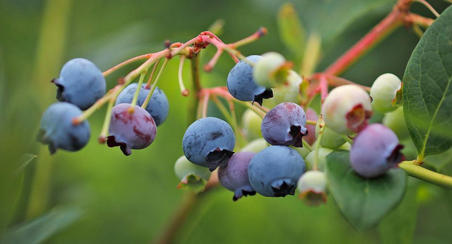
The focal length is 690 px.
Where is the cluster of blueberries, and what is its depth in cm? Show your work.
Location: (221, 137)
Edge pixels: (45, 114), (396, 140)
Apparent size = √((396 − 45)² + (140 − 114)²) = 352 px
Actual size ≈ 9.0 cm
Distance = focal length × actual size ÷ apparent size = 690 × 9.0 ÷ 352 = 17.6 cm
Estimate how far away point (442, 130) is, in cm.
18.2
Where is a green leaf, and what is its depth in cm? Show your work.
Location: (363, 191)
Edge pixels: (326, 171), (394, 207)
Apparent size = √((394 − 326)² + (207 − 171)²) = 77 px
Actual size ≈ 1.8 cm
Distance = focal length × actual size ÷ apparent size = 690 × 1.8 ÷ 77 = 16.1 cm
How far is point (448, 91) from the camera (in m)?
0.178
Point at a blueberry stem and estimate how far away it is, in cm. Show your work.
Location: (155, 83)
Edge pixels: (143, 108), (168, 58)
Apparent size = √((168 − 143)² + (108 − 58)²) = 56 px
Actual size ≈ 1.5 cm
Distance = focal length × actual size ÷ apparent size = 690 × 1.5 ÷ 56 = 18.5 cm
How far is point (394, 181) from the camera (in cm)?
16.7
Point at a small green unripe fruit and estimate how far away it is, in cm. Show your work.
Location: (347, 109)
Edge pixels: (329, 127), (365, 90)
Apparent size = √((365 − 329)² + (127 − 90)²) = 52 px
Actual size ≈ 1.3 cm
Distance = focal length × actual size ÷ apparent size = 690 × 1.3 ÷ 52 = 17.2 cm
